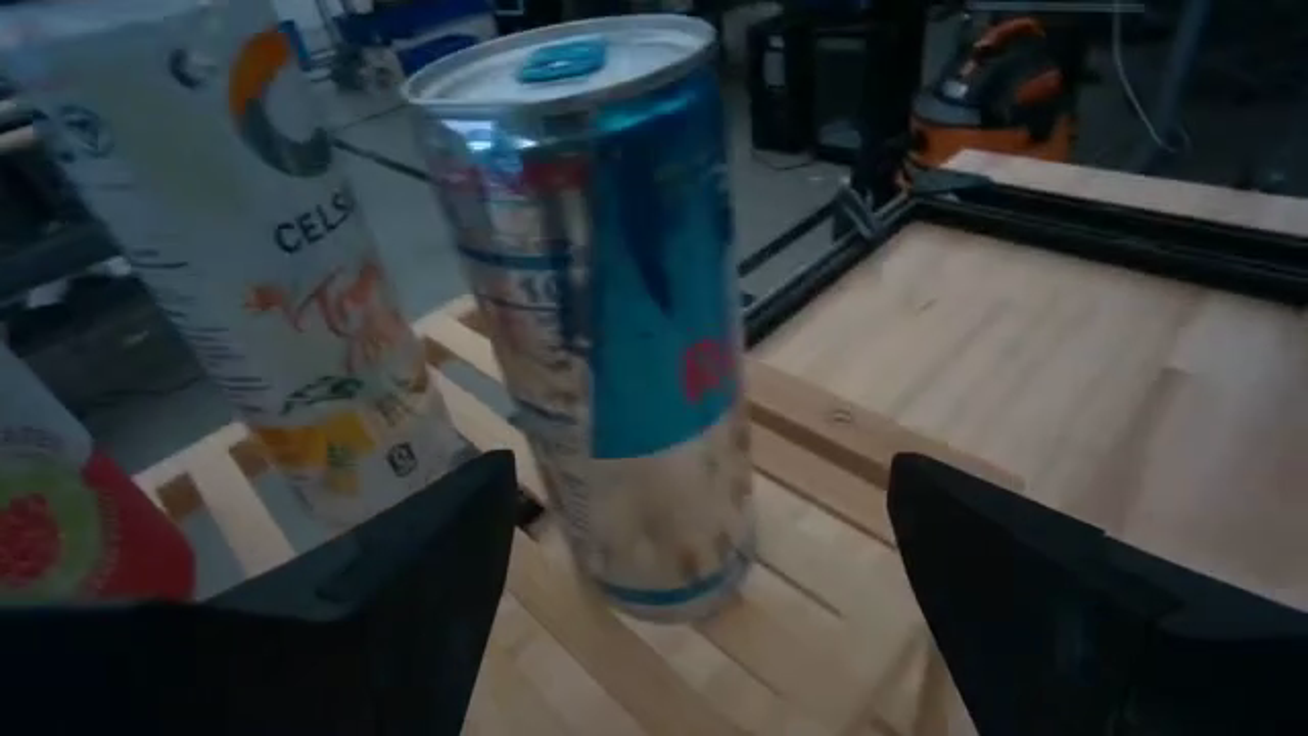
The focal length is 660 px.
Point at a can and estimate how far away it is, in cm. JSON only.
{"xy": [160, 80], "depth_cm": 13.2}
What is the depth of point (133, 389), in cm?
225.9
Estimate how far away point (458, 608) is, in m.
0.08
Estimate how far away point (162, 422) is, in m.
2.08
